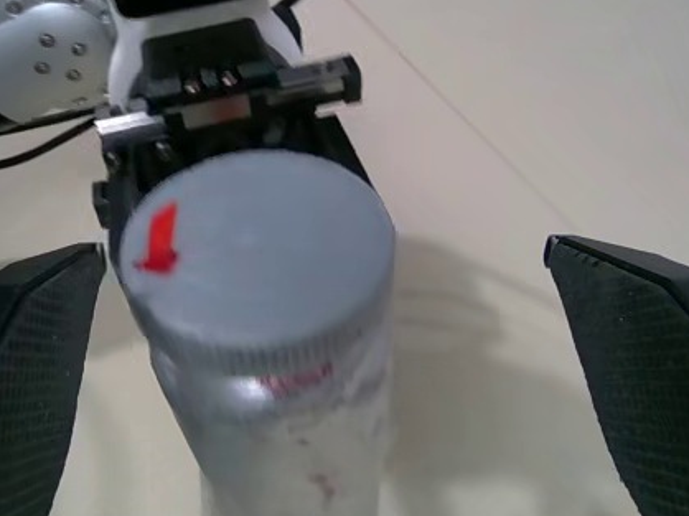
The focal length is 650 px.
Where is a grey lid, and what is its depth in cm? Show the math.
Location: (279, 279)
Edges: (121, 262), (393, 262)
Apparent size = 393 − 121 = 272 px
Actual size ≈ 4.2 cm
Depth = focal length × actual size ÷ apparent size = 650 × 4.2 ÷ 272 = 10.0 cm
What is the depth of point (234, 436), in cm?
10.0
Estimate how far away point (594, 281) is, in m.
0.09
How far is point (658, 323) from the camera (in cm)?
7.5
